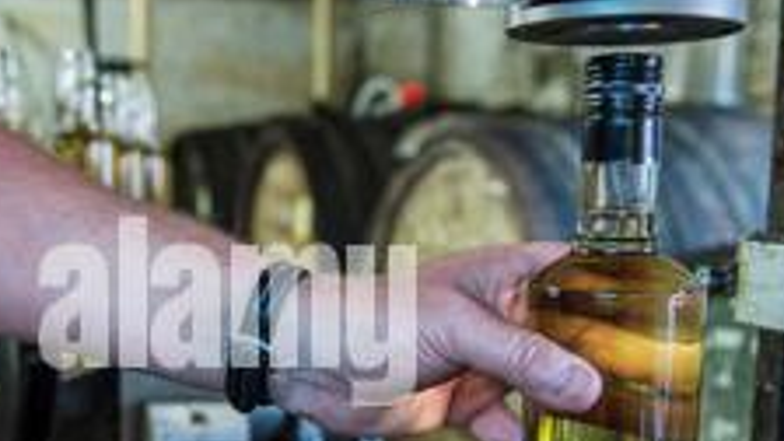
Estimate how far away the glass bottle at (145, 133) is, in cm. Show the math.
Opposite edges: (141, 67), (143, 201)
Physical span ≈ 22.4 cm
Span in the image = sqrt((143 - 141)^2 + (201 - 67)^2) = 134 px
Focal length ≈ 1200 px
Distance = focal length * physical span / span in the image = 1200 * 22.4 / 134 = 200.6 cm
